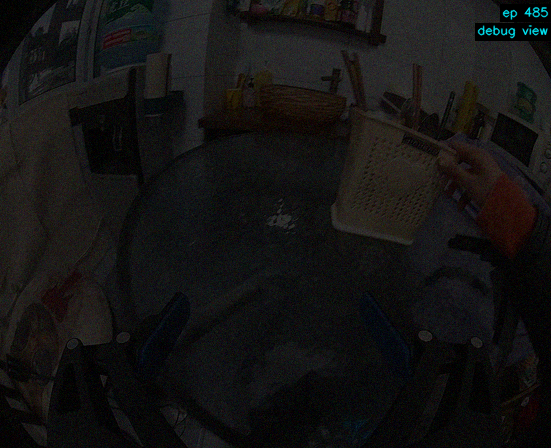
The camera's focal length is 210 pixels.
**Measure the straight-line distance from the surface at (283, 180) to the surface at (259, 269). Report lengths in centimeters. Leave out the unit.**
21.6

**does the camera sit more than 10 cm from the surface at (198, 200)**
yes

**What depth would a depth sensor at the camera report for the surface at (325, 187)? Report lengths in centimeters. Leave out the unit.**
39.0

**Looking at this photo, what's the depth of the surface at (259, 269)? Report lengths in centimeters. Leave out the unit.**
23.0

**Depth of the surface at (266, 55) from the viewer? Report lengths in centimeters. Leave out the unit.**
86.0

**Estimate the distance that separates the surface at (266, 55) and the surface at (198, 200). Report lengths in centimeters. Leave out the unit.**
107.0

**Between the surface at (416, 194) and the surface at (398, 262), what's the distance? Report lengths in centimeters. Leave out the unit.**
9.8

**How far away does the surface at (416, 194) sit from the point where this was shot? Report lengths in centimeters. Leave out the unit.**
23.7

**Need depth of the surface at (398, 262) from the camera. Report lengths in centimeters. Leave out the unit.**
25.9

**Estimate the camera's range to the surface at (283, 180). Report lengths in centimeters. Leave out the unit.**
39.2

